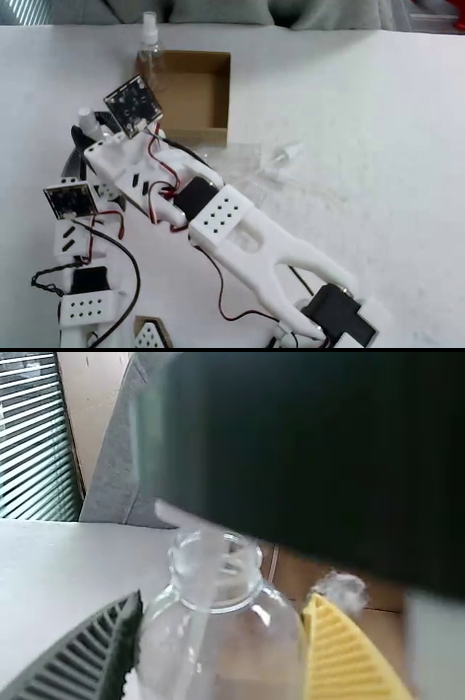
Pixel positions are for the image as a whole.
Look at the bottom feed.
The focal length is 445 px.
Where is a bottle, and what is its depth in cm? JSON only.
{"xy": [211, 670], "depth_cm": 9.6}
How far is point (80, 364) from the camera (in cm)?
109.7
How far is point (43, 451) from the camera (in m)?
1.050
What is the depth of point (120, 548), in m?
0.438
